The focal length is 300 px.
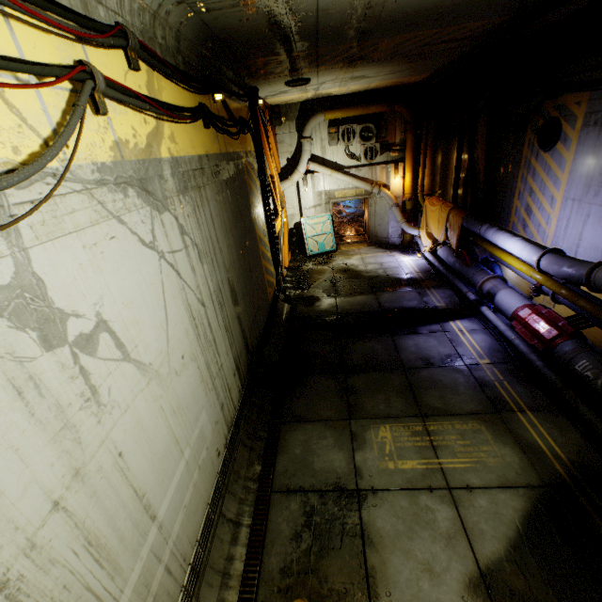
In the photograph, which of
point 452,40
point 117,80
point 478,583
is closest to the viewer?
point 117,80

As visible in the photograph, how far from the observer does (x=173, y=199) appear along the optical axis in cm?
404

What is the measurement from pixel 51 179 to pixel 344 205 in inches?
1025

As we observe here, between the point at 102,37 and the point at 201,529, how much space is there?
5.63 m

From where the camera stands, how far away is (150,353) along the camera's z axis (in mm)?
3254

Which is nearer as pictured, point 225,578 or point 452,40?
point 225,578

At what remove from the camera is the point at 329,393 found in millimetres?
7180

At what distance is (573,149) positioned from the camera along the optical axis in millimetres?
7359

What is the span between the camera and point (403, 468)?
5355mm

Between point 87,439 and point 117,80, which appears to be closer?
point 87,439

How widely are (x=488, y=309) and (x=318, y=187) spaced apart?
9.97 metres

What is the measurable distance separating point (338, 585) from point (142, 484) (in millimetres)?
3085

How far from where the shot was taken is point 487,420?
6.00 meters

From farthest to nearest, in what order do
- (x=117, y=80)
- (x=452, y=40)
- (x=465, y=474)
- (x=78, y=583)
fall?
(x=452, y=40)
(x=465, y=474)
(x=117, y=80)
(x=78, y=583)

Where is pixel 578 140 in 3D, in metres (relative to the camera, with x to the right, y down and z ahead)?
(6.63, -3.83, 7.18)

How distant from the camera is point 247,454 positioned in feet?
19.2

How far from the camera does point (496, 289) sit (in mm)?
9227

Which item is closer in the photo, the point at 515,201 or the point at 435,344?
the point at 435,344

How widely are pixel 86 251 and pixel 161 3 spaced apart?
354cm

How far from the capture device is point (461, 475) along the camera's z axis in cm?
513

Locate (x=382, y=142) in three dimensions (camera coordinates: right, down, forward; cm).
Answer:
(393, -765, 1453)

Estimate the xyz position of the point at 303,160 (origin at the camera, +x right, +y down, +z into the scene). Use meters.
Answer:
(0.11, -6.75, 14.45)

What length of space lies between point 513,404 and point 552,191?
5.95 meters
